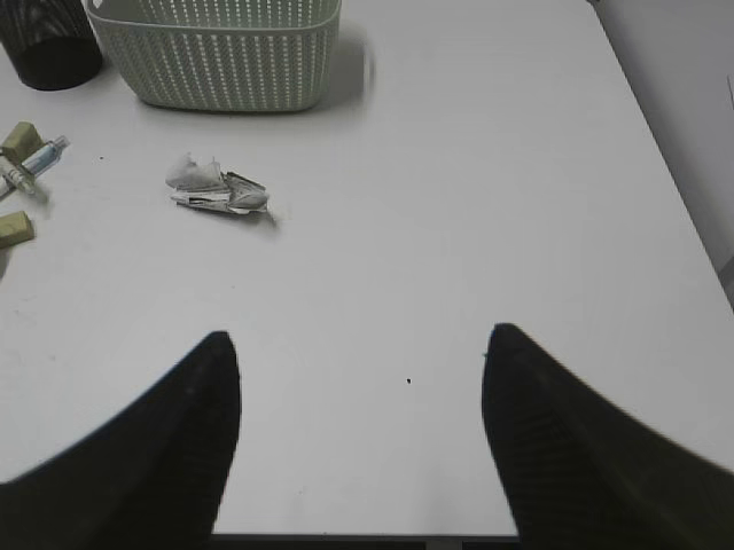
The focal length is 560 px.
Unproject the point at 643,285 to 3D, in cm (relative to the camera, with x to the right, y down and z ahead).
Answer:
(19.9, 2.3, 41.0)

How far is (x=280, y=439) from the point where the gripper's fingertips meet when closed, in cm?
23.8

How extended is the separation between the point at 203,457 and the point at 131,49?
0.444m

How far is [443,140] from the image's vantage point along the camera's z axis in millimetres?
501

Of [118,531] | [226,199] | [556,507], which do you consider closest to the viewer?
[118,531]

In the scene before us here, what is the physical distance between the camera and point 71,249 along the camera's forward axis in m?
0.418

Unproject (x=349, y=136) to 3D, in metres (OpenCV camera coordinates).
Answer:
(-0.018, -0.104, 0.501)

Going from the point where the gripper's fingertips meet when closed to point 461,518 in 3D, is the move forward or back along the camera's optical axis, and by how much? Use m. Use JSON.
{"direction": "forward", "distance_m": 0.193}

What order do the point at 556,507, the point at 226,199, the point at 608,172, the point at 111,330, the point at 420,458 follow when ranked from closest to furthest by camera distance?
the point at 556,507, the point at 420,458, the point at 111,330, the point at 226,199, the point at 608,172

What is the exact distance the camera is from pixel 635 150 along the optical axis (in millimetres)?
497

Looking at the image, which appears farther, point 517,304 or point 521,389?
point 517,304

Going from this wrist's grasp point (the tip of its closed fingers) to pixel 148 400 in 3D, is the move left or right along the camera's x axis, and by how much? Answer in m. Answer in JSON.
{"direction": "left", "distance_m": 0.033}

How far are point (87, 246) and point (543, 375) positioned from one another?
1.321ft

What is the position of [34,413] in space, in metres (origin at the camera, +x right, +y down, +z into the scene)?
(-0.202, 0.097, 0.343)

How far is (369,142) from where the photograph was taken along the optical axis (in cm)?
49.8

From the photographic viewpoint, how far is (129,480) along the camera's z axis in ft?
0.224

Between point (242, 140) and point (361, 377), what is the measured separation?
247mm

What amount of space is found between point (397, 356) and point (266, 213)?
0.520 feet

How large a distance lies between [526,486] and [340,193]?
1.234 feet

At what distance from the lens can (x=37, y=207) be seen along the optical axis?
17.33 inches

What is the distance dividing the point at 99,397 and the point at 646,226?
410mm

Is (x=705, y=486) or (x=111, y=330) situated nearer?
(x=705, y=486)

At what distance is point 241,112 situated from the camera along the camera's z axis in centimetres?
51.7

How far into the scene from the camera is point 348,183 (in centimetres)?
46.6

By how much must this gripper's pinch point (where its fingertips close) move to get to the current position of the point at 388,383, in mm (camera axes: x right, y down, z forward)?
(13, 57, 238)

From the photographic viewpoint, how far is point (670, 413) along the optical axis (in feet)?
1.159

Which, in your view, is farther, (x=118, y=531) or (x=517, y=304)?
(x=517, y=304)
